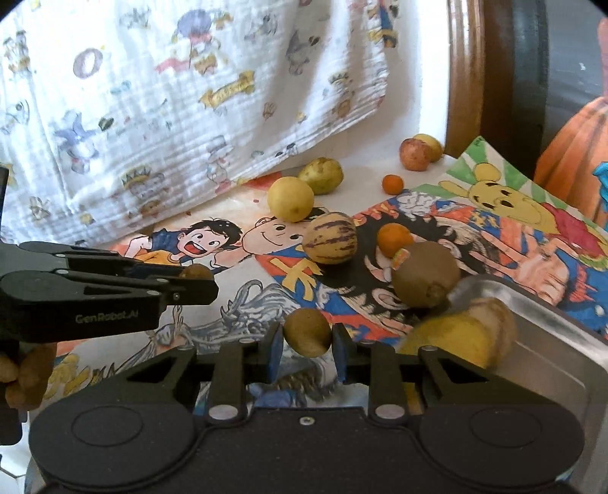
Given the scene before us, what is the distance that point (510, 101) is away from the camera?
0.482 m

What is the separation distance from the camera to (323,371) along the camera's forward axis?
18.0cm

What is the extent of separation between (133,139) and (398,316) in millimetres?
315

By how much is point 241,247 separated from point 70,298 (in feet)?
0.754

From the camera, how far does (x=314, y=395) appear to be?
0.164 m

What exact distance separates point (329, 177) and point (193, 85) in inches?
8.61

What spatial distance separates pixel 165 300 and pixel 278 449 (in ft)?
0.395

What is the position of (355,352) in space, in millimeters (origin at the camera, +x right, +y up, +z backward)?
(17, -33, -99)

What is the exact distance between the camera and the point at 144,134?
0.813 ft

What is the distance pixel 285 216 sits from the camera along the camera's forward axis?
325mm

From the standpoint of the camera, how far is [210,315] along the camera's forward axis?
22.0 cm

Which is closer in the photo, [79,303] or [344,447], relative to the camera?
[344,447]

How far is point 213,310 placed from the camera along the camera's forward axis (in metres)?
0.224

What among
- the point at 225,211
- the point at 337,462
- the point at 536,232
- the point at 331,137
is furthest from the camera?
the point at 331,137

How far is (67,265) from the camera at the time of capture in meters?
0.124

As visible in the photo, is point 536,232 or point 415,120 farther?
point 415,120

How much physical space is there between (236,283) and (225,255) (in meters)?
0.062

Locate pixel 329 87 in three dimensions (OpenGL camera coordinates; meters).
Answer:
(0.031, 0.247, -0.348)

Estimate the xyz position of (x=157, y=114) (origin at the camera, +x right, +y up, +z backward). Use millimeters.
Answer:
(-161, 158, -246)

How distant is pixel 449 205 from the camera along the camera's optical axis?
0.341 metres

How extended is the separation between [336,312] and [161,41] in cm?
32.6

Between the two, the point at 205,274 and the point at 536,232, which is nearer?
the point at 205,274

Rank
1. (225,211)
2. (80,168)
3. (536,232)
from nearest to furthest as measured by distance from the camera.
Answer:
(80,168), (536,232), (225,211)
